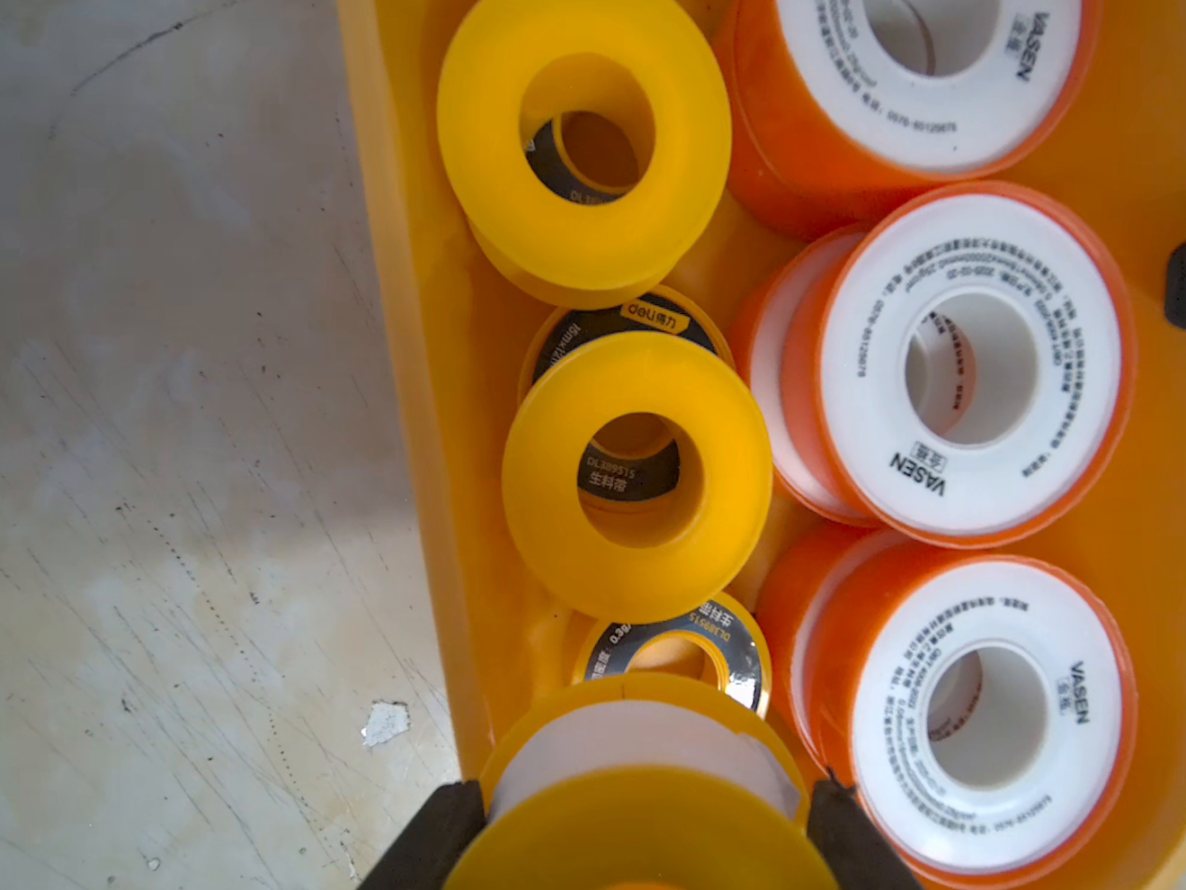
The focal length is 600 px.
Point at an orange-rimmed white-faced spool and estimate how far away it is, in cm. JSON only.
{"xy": [975, 700], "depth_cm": 14.5}
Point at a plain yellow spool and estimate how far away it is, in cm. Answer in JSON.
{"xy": [573, 37], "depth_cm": 11.5}
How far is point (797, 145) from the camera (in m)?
0.13
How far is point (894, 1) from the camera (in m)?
0.12
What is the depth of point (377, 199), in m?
0.09
